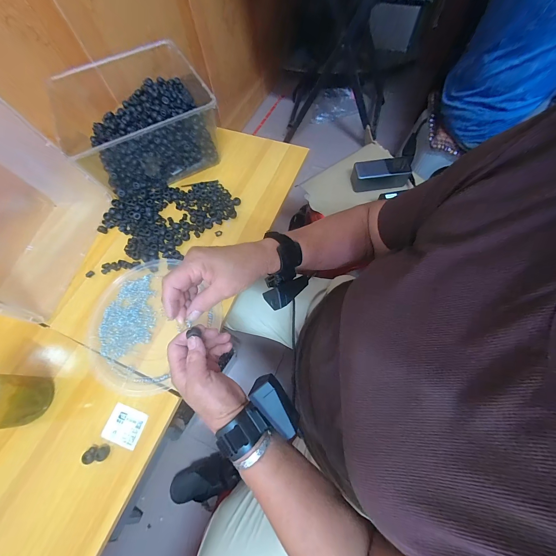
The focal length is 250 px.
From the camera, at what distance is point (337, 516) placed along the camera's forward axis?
0.830ft

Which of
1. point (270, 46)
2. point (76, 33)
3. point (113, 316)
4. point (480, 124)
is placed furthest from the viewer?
point (270, 46)

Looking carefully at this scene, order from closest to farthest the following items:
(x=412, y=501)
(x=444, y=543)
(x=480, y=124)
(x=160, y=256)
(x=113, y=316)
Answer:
(x=444, y=543), (x=412, y=501), (x=113, y=316), (x=160, y=256), (x=480, y=124)

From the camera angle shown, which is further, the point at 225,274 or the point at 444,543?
the point at 225,274

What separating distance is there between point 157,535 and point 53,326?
699 millimetres

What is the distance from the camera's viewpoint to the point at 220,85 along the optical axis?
1.318 meters

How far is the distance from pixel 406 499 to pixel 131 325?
44.6 cm

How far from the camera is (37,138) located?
0.436m

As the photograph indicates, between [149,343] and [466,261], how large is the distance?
45.7 cm

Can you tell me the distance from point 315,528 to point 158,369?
0.307 meters

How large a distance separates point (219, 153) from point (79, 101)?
38.2cm

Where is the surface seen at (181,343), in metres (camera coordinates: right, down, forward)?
(-0.118, 0.080, 0.304)

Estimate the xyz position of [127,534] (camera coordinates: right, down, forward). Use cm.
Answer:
(-42.2, 72.1, 69.9)

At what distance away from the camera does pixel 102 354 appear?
431mm

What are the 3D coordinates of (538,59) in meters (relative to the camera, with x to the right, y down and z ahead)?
(0.621, -0.522, 0.595)

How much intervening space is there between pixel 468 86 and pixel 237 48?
999 millimetres

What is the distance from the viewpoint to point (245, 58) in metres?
1.231

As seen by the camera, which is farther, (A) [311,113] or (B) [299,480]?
(A) [311,113]

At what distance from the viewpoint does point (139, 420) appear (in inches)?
15.40

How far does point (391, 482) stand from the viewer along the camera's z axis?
0.193 m

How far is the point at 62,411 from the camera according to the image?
44.1 cm

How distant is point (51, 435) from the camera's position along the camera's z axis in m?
0.421

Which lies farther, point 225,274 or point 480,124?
point 480,124
